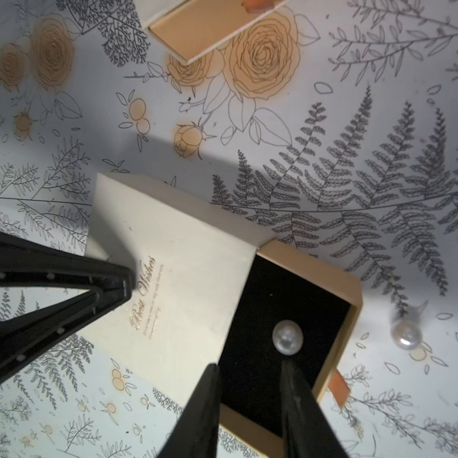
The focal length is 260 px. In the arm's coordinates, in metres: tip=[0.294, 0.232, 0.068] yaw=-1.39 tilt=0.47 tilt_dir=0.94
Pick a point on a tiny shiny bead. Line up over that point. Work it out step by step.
Tiny shiny bead: at (286, 333)
Going straight down, the gripper lands at: (267, 342)
Error right in the image ≈ 0.009 m
Error up in the image ≈ 0.007 m
Image right, in the arm's axes = (cos(yaw), sin(yaw)) = (cos(-1.39), sin(-1.39)) = (0.180, -0.984)
Image up, in the arm's axes = (-sin(yaw), cos(yaw)) = (0.984, 0.180)
Move = error right × image right + error up × image up = 0.009 × (0.180, -0.984) + 0.007 × (0.984, 0.180) = (0.009, -0.008) m
Target = tip + move = (0.294, 0.232) + (0.009, -0.008) = (0.303, 0.224) m
Distance to move = √(0.009² + (-0.008)²) = 0.012 m
Lined up to begin with (within 0.02 m)? 0.012 < 0.02, so yes
